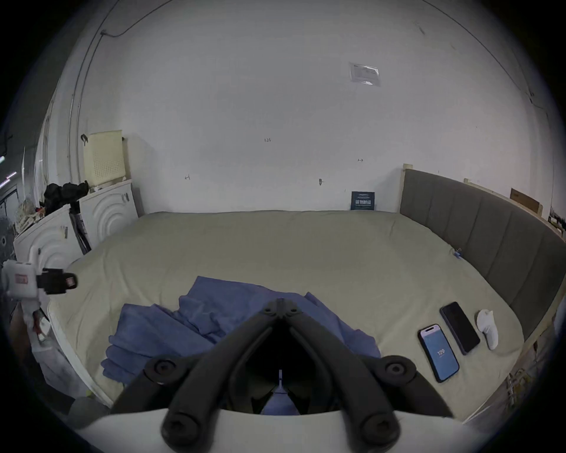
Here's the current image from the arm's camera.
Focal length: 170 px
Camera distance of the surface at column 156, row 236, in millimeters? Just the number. 750
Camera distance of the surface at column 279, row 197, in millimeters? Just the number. 1118
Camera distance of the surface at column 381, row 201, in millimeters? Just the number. 1067
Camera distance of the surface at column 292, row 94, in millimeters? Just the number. 840
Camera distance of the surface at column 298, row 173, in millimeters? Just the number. 1050
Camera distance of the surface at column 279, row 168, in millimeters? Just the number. 1045
